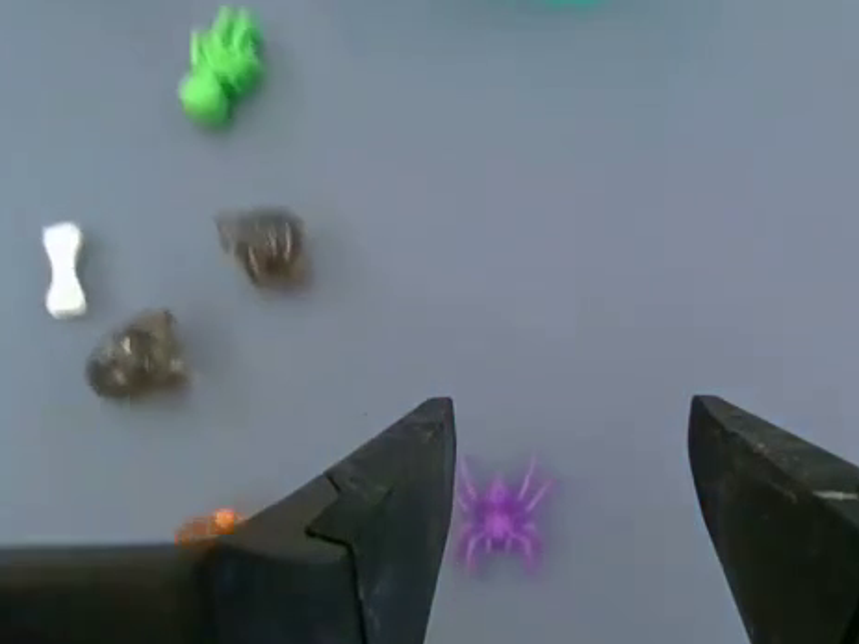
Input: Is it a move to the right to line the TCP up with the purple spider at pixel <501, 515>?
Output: nope
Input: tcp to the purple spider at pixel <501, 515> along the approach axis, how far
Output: 33 millimeters.
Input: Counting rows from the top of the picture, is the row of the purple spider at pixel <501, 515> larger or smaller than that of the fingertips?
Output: Larger.
